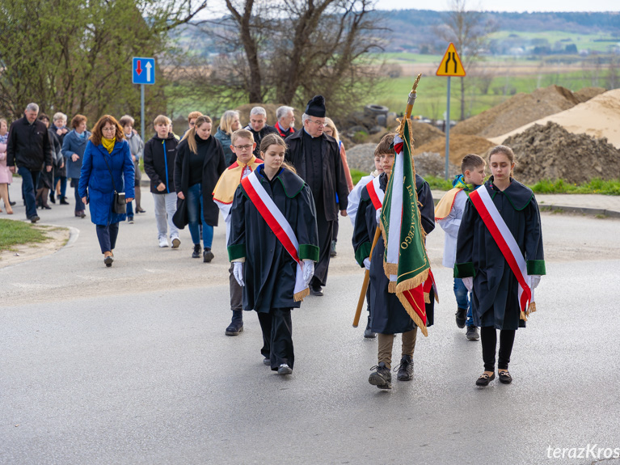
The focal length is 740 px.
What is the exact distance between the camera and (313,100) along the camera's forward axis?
7883mm

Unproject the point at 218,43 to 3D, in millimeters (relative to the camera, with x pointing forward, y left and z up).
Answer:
(32755, 4015, 8317)

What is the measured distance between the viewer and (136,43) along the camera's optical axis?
83.3ft

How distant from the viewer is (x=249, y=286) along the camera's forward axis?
5739 mm

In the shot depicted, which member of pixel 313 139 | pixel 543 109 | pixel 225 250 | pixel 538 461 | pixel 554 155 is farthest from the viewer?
pixel 543 109

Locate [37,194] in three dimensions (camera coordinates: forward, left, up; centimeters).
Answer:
(1549, 565, 79)

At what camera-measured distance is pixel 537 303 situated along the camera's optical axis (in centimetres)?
793

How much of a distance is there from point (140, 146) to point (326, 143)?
297 inches

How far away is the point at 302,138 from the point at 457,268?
3539 mm

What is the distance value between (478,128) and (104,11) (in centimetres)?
1984

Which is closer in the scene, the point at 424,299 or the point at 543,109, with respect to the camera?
the point at 424,299

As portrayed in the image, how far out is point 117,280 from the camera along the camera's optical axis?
9.06 m

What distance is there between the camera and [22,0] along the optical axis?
21.7 m

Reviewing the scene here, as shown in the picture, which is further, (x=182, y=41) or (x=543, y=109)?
(x=543, y=109)

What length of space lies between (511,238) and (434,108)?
65.4 m

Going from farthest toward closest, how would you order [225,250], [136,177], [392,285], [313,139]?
[136,177], [225,250], [313,139], [392,285]

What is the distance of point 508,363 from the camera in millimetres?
5807

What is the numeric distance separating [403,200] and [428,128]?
27.6 metres

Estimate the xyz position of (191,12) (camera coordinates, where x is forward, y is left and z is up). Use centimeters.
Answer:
(2934, 468, 866)

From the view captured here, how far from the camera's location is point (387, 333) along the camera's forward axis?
5.33 metres

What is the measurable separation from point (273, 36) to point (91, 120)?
32.7 feet

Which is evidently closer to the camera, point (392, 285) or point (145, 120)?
point (392, 285)

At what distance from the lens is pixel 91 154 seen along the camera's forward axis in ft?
32.3
